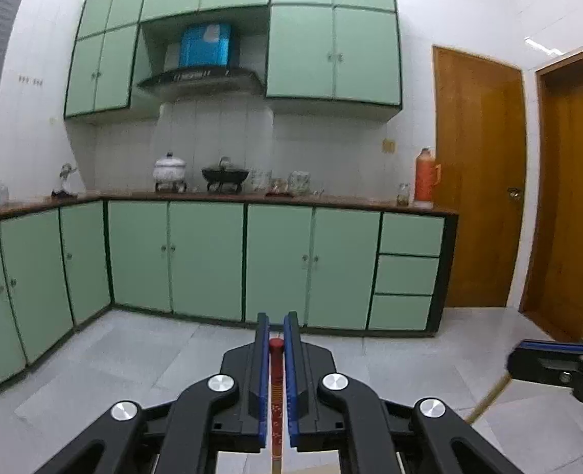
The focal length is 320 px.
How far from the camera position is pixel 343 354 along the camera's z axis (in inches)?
62.51

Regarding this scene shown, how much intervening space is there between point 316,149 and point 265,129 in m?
0.377

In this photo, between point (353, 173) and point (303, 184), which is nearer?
point (303, 184)

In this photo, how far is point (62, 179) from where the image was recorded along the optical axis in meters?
1.763

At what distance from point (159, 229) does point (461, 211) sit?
208.1 centimetres

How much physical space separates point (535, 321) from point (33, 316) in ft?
10.778

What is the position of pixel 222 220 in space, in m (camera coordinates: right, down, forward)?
(-0.380, -0.093, 1.699)

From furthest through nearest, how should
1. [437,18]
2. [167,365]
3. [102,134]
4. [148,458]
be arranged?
[102,134], [437,18], [167,365], [148,458]

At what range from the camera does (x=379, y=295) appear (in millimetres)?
1705

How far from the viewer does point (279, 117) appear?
2.074 meters

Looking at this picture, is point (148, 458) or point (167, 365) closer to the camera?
point (148, 458)

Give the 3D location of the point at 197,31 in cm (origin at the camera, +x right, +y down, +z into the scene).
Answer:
(-60.8, -138.2, 170.7)

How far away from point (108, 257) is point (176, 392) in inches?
43.08

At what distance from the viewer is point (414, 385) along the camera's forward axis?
1.292m

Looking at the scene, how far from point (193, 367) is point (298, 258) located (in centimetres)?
79.6

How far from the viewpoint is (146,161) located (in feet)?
7.202

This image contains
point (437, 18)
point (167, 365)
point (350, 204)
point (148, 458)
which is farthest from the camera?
point (437, 18)

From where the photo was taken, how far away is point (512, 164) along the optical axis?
1.978 metres

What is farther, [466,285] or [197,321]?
[466,285]

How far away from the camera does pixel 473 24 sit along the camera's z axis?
1787mm

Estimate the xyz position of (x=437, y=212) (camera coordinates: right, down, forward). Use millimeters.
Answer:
(806, -136, 1589)

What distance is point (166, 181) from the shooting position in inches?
74.19

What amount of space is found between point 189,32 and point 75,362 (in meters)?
2.126
